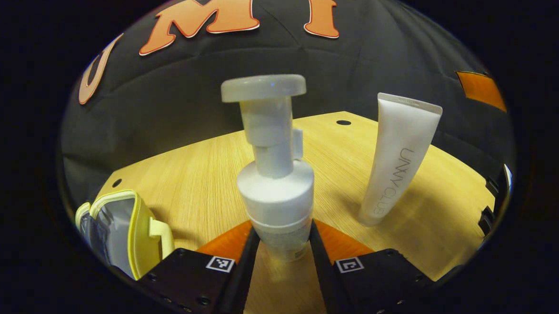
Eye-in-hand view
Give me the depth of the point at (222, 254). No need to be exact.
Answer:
About 8 cm
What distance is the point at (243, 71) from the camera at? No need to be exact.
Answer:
About 41 cm
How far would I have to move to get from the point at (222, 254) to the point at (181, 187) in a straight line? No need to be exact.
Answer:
About 29 cm
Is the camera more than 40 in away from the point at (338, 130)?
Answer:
No
